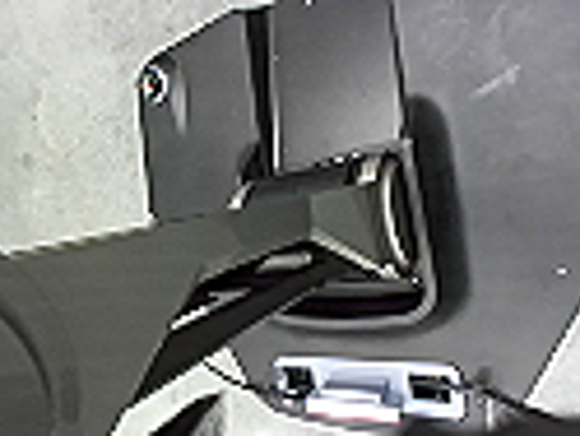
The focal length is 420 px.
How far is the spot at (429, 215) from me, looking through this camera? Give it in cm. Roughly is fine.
41
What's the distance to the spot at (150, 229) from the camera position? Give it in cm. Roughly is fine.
18
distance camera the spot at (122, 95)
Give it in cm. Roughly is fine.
108
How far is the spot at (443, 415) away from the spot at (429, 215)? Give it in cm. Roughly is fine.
20
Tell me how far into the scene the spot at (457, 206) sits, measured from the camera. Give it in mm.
394
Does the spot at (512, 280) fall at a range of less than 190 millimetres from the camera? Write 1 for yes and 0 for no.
0
